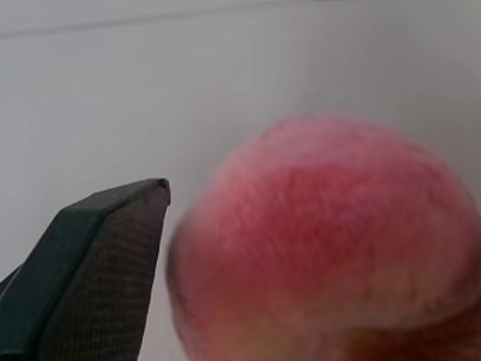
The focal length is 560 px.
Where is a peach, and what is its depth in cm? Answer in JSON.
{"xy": [337, 304], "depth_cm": 8.2}
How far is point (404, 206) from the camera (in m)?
0.087
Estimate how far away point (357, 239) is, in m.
0.083
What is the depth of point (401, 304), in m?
0.084
